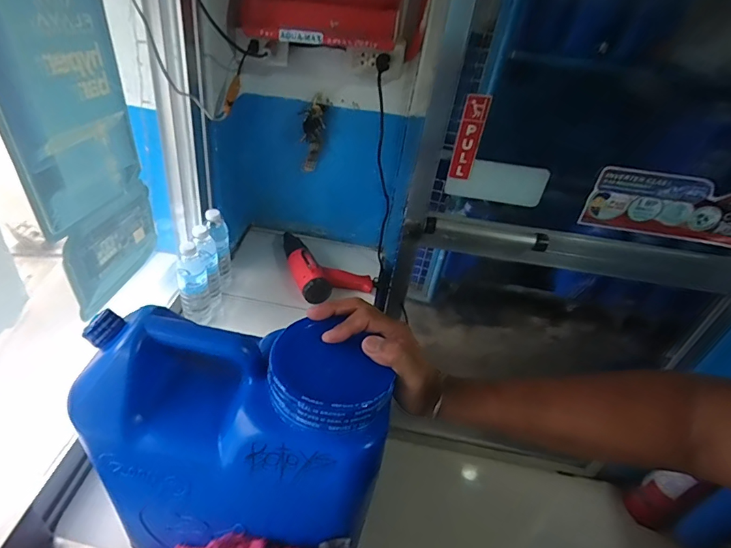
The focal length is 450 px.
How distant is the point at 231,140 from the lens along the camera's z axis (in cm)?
114.6

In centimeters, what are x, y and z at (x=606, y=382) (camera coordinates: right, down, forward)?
(22.3, 10.2, 44.3)

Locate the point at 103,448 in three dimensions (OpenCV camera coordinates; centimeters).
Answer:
(-25.8, 17.2, 42.1)

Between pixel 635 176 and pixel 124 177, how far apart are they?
1038 mm

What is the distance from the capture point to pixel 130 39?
83.1cm

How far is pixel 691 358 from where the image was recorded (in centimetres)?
137.9

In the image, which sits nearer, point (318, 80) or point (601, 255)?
point (318, 80)

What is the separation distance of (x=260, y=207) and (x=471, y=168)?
585 millimetres

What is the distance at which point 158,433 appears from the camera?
425 millimetres

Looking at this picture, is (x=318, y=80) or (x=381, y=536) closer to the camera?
(x=318, y=80)

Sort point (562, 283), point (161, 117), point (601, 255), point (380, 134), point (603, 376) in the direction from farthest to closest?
1. point (562, 283)
2. point (601, 255)
3. point (380, 134)
4. point (161, 117)
5. point (603, 376)

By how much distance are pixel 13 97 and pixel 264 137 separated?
0.70 m

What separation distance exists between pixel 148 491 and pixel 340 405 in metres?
0.24

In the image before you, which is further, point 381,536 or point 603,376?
point 381,536

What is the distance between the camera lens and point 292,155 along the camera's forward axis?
3.745 ft

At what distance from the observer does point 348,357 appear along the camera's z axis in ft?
1.41

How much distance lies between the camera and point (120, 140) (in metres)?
0.66

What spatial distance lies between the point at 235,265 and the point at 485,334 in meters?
1.53

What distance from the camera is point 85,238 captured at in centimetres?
61.8

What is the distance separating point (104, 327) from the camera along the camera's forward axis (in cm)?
43.2

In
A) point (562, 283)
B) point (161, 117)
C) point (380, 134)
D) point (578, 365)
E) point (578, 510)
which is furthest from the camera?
point (578, 365)

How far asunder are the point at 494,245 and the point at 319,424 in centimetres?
88.2

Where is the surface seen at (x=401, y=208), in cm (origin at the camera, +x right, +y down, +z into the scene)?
(9.0, -16.7, 116.6)
